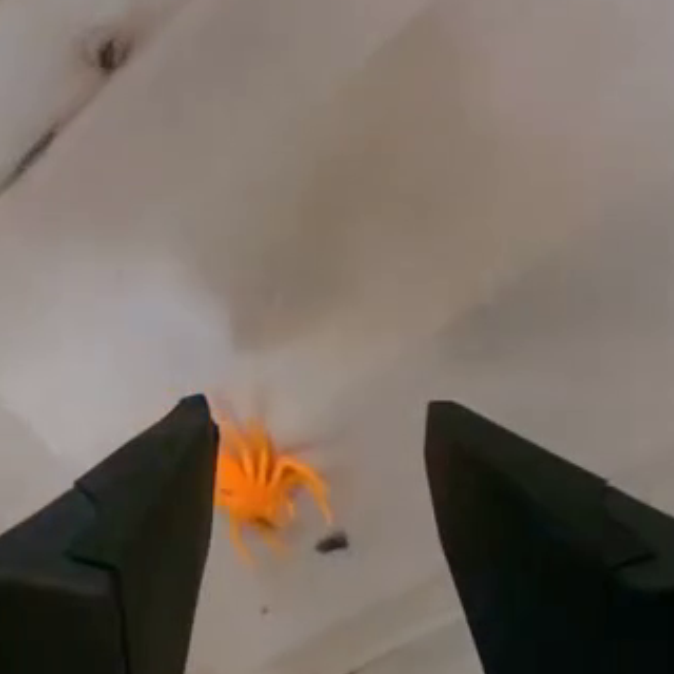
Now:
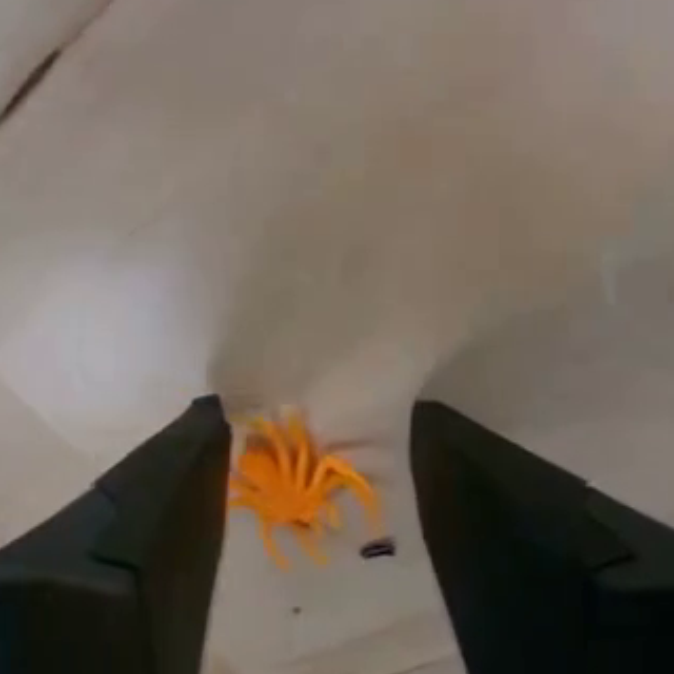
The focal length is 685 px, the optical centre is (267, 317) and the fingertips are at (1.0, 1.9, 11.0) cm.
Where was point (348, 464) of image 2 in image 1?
[303, 462]
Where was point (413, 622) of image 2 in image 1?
[366, 614]
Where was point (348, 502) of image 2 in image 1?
[304, 498]
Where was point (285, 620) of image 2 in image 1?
[254, 620]
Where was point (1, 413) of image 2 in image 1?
[0, 433]
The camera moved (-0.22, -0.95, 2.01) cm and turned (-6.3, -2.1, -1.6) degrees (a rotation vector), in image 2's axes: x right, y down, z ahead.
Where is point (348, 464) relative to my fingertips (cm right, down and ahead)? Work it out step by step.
Same point in image 1: (303, 462)
Lens distortion: small
Without the rotation = (303, 462) rotated by (6.3, 2.1, 1.6) degrees = (324, 386)
Shift in y = 386 - 464 = -78 px
Pixels from centre = 386 - 317 = 69 px
Depth = (focal length * move down - pixels from centre * move ahead) / shift = (685 * (-0.95) - 69 * 2.01) / (-78) = (-650.75 - 138.69) / (-78) = -789.44 / (-78) = 10.1 cm
Right of the camera = (x - centre x) * depth / focal length = (348 - 267) * 10.1 / 685 = 1.2 cm
Down from the camera = (y - centre y) * depth / focal length = (464 - 317) * 10.1 / 685 = 2.2 cm
Offset = (right, down, depth) - fingertips = (1.2, 2.2, 10.1) - (1.0, 1.9, 11.0) = (0.2, 0.3, -0.9) cm
Between the fingers? yes
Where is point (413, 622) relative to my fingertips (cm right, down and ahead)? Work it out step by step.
Same point in image 1: (366, 614)
Lens distortion: small
Without the rotation = (366, 614) rotated by (6.3, 2.1, 1.6) degrees = (380, 532)
Shift in y = 532 - 622 = -90 px
Pixels from centre = 532 - 317 = 215 px
Depth = (focal length * move down - pixels from centre * move ahead) / shift = (685 * (-0.95) - 215 * 2.01) / (-90) = (-650.75 - 432.15) / (-90) = -1082.9 / (-90) = 12.0 cm
Right of the camera = (x - centre x) * depth / focal length = (413 - 267) * 12.0 / 685 = 2.6 cm
Down from the camera = (y - centre y) * depth / focal length = (622 - 317) * 12.0 / 685 = 5.3 cm
Offset = (right, down, depth) - fingertips = (2.6, 5.3, 12.0) - (1.0, 1.9, 11.0) = (1.6, 3.4, 1.0) cm
Between the fingers? no
